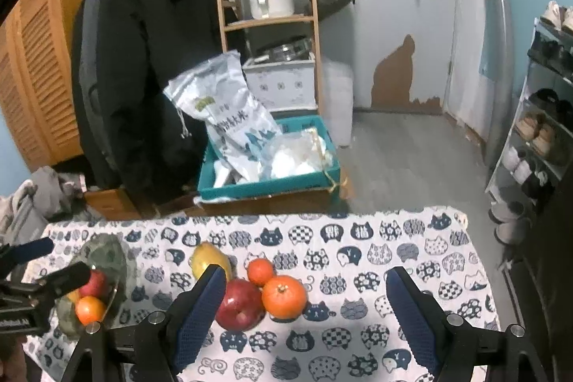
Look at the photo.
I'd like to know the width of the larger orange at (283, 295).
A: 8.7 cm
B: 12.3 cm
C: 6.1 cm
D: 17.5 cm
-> C: 6.1 cm
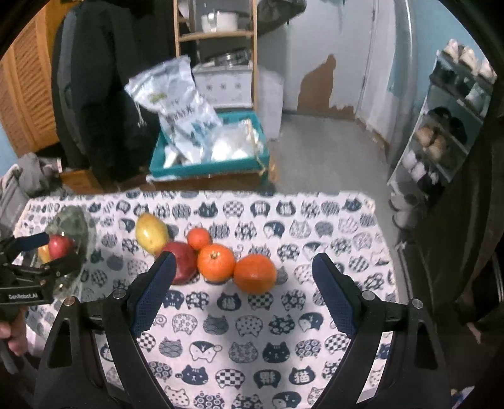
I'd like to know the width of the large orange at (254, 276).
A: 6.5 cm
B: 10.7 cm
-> A: 6.5 cm
